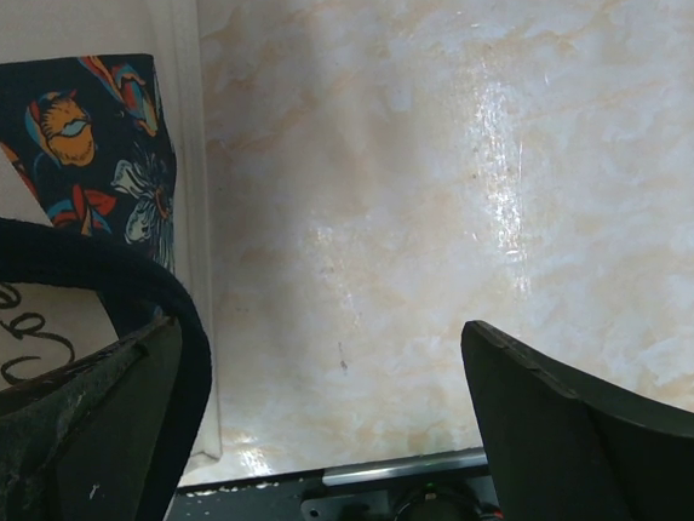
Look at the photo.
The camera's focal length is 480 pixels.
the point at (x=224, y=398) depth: 34.3 cm.
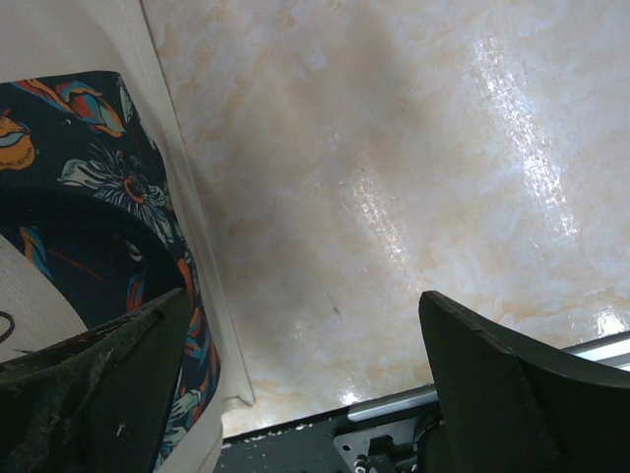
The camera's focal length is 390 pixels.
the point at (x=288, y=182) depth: 26.3 cm.
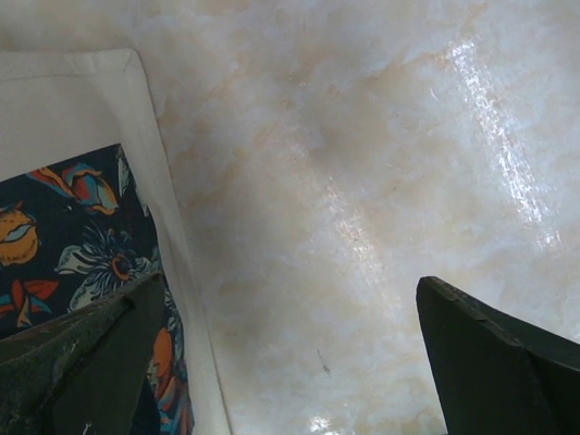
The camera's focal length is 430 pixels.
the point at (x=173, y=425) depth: 28.6 cm.
